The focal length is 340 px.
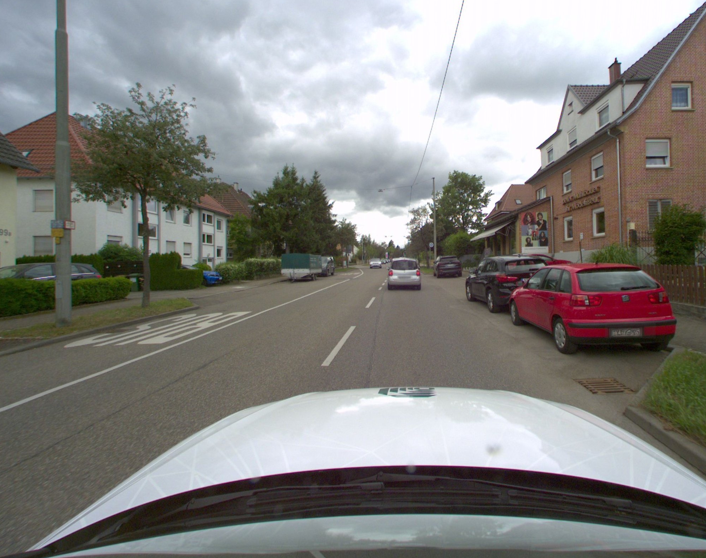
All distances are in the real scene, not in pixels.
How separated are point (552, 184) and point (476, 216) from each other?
1999 cm

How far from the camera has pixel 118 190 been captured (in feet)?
40.5

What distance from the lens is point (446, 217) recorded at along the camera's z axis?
146ft

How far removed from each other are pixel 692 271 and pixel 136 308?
14943 millimetres

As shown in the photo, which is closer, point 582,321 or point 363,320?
point 582,321

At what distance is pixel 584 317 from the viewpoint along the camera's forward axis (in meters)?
4.73

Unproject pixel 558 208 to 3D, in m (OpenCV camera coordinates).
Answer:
(14.76, -4.93, 22.58)

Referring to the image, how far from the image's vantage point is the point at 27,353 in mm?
7240

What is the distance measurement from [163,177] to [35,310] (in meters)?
5.47

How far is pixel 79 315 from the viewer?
417 inches

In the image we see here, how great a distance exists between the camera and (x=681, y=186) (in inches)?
585

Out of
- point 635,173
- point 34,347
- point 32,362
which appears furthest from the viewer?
point 635,173

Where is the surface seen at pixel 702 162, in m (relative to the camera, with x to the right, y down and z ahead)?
(17.59, -5.73, 14.65)

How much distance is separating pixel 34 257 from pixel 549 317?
24514 millimetres

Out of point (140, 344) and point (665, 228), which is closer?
point (140, 344)

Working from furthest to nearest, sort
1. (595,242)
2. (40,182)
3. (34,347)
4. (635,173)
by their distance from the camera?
(40,182)
(595,242)
(635,173)
(34,347)

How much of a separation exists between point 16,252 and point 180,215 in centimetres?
1521

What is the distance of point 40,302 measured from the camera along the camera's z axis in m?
12.2

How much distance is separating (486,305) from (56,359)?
32.6 feet

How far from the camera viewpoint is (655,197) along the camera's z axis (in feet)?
49.4

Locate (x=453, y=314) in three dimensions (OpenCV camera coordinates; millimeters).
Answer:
(2747, 946, 9070)

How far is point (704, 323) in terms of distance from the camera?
591cm

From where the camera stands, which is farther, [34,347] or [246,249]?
[246,249]
